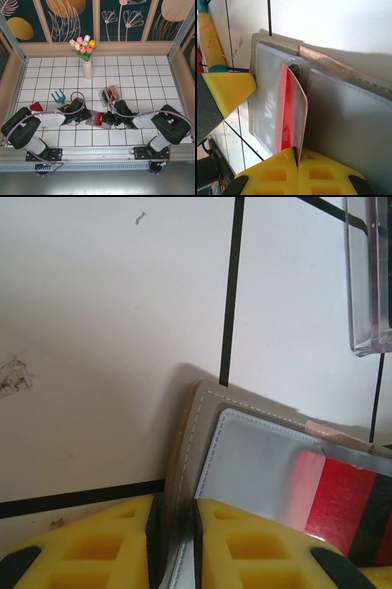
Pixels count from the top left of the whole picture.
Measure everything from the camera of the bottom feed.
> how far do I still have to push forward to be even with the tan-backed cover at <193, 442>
Close to 10 mm.
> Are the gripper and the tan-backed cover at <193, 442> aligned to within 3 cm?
Yes.
